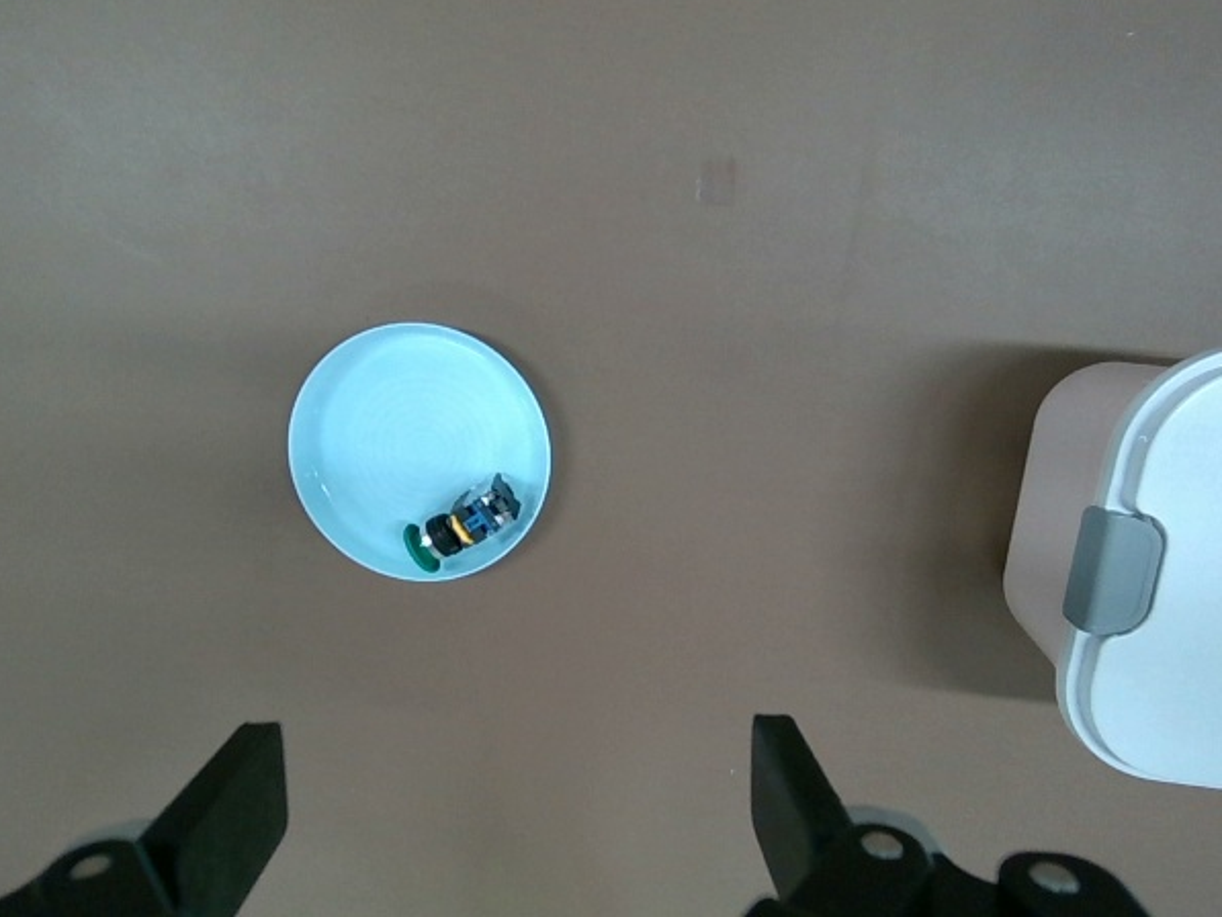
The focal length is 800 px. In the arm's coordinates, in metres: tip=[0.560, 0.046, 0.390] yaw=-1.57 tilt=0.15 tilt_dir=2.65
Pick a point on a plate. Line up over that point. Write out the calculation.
Plate: pixel (414, 410)
Where the gripper would land: (600, 397)
Gap right in the picture ≈ -0.130 m
Gap up in the picture ≈ -0.008 m
Picture right, in the arm's axes = (cos(yaw), sin(yaw)) = (cos(-1.57), sin(-1.57)) = (0.001, -1.000)
Picture up, in the arm's axes = (-sin(yaw), cos(yaw)) = (1.000, 0.001)
Move = gap right · picture right + gap up · picture up = -0.130 · (0.001, -1.000) + (-0.008) · (1.000, 0.001) = (-0.008, 0.130) m
New position = tip + move = (0.560, 0.046) + (-0.008, 0.130) = (0.552, 0.176) m
Distance to move = √((-0.008)² + 0.130²) = 0.130 m
Lined up to begin with (within 0.02 m)? 0.130 ≥ 0.02, so no
